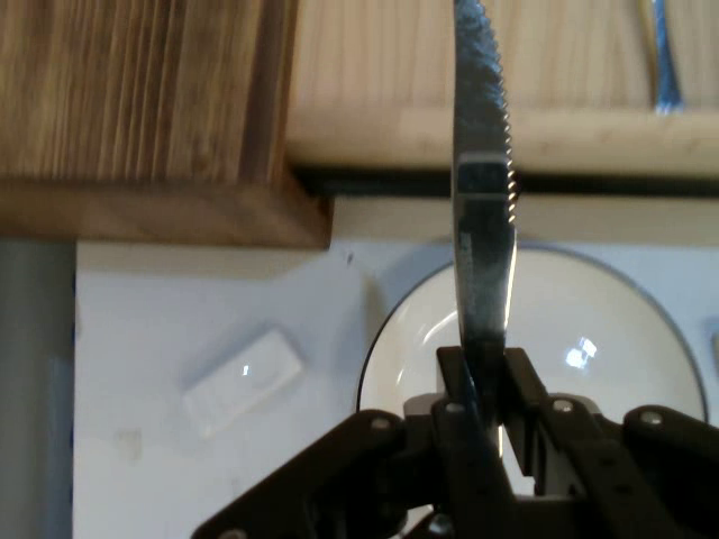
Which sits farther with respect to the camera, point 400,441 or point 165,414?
point 165,414

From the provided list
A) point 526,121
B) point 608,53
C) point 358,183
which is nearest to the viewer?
point 526,121

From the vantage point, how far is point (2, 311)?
0.741m

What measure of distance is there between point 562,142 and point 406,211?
137mm

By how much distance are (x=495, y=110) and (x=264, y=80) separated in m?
0.179

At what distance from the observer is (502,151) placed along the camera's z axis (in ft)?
0.510

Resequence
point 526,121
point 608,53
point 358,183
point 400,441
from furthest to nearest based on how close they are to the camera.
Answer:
point 608,53
point 358,183
point 526,121
point 400,441

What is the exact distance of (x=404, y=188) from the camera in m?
0.360

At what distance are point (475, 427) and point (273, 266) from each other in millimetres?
322

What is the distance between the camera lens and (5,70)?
0.336 m

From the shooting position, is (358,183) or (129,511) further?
(129,511)

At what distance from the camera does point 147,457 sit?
426 mm

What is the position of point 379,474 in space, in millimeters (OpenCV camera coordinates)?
(4, 39, 129)

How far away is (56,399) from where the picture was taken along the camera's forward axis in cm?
74.0

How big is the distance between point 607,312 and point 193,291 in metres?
0.254

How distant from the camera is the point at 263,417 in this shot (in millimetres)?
418

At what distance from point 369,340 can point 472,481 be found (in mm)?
311

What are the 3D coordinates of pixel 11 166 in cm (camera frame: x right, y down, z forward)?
(-16.5, -4.9, 32.5)

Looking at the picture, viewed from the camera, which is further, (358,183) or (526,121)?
(358,183)

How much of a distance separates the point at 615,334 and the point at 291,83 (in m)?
0.224

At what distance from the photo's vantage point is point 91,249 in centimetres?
46.2

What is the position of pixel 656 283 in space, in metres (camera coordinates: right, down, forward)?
(0.171, 0.008, 0.396)

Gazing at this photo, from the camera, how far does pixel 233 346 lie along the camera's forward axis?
0.431 meters
